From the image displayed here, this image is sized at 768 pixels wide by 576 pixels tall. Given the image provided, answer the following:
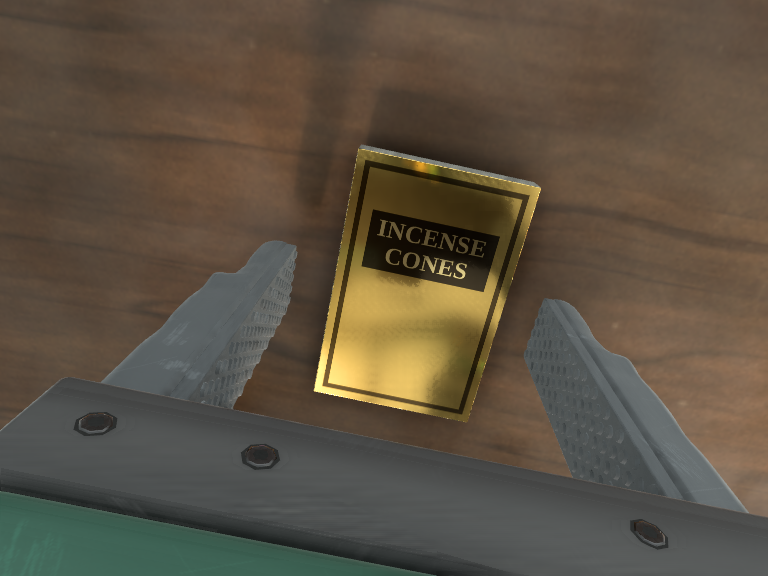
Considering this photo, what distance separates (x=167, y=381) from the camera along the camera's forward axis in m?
0.094

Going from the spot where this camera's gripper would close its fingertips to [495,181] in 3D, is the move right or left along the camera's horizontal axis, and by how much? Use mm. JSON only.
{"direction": "right", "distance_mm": 27}

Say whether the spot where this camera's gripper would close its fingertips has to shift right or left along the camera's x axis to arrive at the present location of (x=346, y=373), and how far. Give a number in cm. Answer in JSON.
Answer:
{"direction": "left", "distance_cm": 2.5}

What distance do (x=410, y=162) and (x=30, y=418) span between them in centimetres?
13.5

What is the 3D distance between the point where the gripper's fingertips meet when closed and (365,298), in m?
0.019

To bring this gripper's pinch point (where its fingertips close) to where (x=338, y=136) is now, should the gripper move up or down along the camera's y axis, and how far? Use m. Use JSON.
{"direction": "up", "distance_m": 0.060}

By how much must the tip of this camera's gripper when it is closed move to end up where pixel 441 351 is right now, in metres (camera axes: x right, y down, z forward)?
(0.011, 0.019, 0.015)

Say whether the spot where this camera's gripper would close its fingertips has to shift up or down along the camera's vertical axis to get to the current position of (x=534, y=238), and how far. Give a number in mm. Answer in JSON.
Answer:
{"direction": "up", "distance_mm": 24}

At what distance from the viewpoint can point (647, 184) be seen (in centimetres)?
19.3

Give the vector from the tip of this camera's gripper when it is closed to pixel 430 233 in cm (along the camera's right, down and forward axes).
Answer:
(0.6, -2.4, -0.1)

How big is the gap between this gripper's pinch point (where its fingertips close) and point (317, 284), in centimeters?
4.6

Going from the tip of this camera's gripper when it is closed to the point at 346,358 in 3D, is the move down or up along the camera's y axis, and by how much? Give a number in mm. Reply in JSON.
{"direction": "down", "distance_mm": 22}

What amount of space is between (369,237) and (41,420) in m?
0.131

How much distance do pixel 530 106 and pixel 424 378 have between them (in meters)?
0.106

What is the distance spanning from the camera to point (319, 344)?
222 millimetres

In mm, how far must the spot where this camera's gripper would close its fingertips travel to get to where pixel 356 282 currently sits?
22

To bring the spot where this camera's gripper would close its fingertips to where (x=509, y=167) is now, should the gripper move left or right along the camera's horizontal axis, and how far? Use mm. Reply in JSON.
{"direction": "right", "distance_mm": 35}

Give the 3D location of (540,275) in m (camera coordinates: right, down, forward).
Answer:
(0.061, -0.005, 0.207)

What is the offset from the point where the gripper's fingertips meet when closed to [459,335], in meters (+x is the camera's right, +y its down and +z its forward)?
(0.018, 0.012, 0.012)

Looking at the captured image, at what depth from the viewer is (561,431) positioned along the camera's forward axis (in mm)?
143
